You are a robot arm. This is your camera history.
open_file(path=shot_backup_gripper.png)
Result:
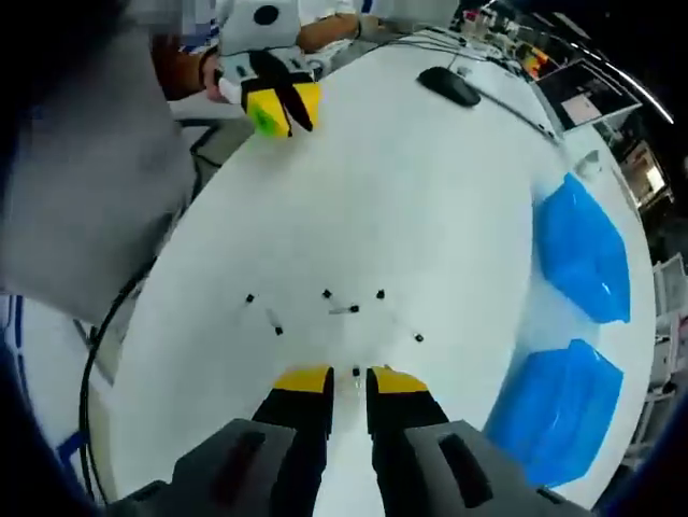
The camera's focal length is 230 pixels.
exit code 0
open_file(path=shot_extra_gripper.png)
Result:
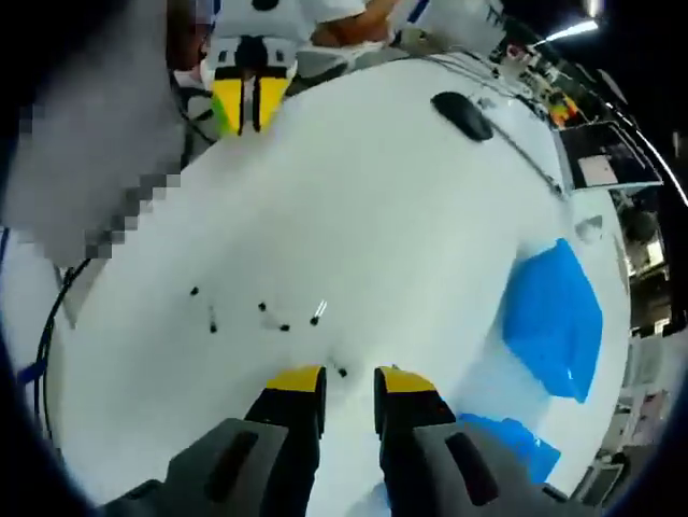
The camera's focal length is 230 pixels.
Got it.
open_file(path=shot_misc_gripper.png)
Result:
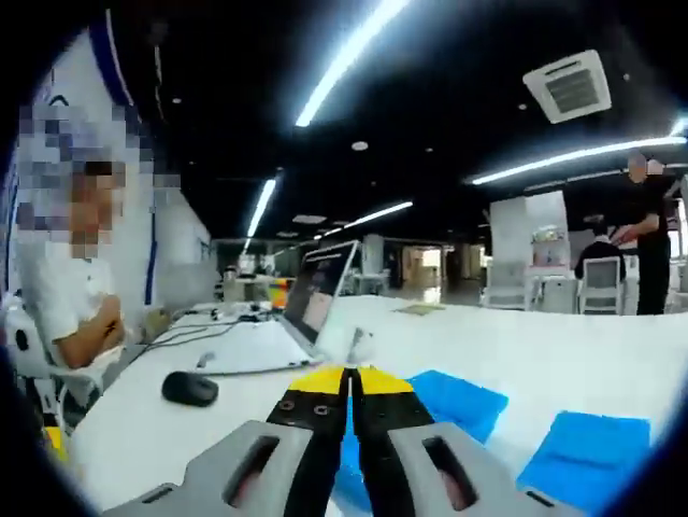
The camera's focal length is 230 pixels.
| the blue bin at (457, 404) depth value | 0.203 meters |
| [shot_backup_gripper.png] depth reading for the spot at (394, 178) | 0.181 meters |
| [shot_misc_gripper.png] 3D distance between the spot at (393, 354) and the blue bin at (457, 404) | 0.263 meters |
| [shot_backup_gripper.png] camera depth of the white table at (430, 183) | 0.182 meters |
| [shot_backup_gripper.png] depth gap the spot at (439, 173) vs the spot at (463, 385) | 0.061 meters |
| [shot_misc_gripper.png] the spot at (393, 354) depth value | 0.461 meters |
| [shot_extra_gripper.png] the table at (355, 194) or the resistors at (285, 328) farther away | the table |
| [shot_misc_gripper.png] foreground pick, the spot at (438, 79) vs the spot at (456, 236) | the spot at (438, 79) |
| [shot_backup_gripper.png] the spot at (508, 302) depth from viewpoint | 0.149 meters |
